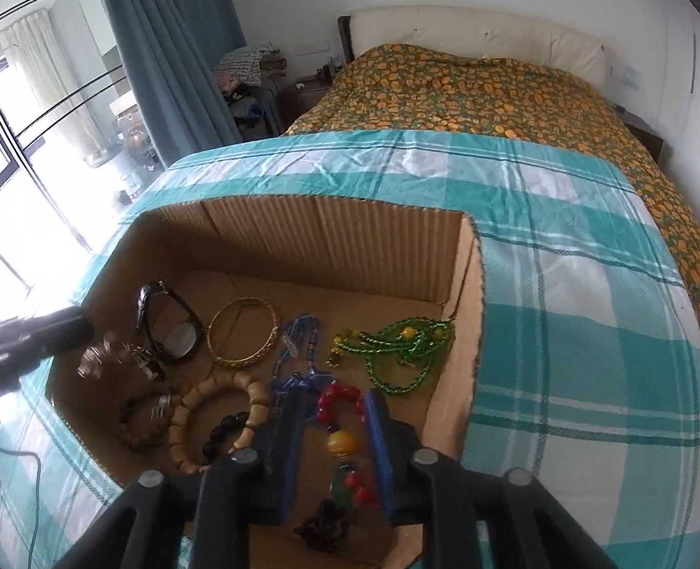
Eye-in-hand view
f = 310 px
Of pixel [397, 515] and pixel [161, 394], the shallower in depth is pixel [397, 515].
Looking at pixel [390, 480] and pixel [541, 439], the one further back is pixel [541, 439].
Along the camera's viewing axis, pixel [300, 507] is 6.1 inches out.
Pixel [541, 439] and pixel [494, 364] sit about 2.5 inches from each other.
From the lens, pixel [319, 203] is about 7.7 inches away.
Pixel [390, 480] lies at a distance from pixel [319, 203] of about 6.5 inches.
Pixel [300, 507] and pixel [161, 394] sit about 5.9 inches from each other.
Relative to the camera, pixel [494, 364] sits at a depth of 7.9 inches.
